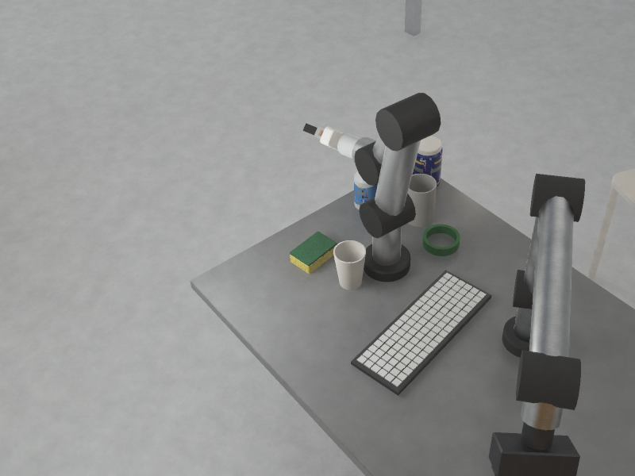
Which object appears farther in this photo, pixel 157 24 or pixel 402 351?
pixel 157 24

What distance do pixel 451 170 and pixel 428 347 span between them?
5.673ft

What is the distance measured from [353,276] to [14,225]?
1.917m

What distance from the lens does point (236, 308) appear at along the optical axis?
186.9 centimetres

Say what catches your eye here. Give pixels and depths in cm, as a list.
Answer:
- keyboard [421, 332]: 176.9 cm

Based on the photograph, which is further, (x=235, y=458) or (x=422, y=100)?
(x=235, y=458)

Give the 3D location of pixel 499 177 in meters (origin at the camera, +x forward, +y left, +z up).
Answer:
(3.302, -0.764, 0.255)

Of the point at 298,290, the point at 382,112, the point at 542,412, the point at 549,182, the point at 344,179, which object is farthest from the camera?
the point at 344,179

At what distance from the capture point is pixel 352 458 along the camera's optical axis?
1.581 metres

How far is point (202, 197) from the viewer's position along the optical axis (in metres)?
3.303

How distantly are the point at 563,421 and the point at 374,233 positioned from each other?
575mm

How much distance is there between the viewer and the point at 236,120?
369.3 cm

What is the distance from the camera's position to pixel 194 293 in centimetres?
290.7

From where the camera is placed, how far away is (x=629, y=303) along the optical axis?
276.9cm

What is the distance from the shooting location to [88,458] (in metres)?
2.426

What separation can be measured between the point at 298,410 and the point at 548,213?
136.0 cm

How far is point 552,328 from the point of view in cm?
122.9

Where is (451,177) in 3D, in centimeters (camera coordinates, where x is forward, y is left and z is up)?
(331.8, -56.3, 25.6)
